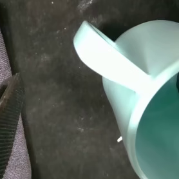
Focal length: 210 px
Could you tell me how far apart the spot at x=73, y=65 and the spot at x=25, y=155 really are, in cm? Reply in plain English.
Estimated: 9.1 centimetres.

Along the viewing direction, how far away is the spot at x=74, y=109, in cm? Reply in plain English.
Looks like 18.2 centimetres.

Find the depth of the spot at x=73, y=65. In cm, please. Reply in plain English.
I'd say 16.5 centimetres.

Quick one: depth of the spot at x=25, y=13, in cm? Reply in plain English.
I'd estimate 14.6 centimetres.

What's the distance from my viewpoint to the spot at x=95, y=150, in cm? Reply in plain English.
Depth: 20.3 centimetres.

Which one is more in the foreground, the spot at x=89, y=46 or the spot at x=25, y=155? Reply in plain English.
I'd say the spot at x=89, y=46.

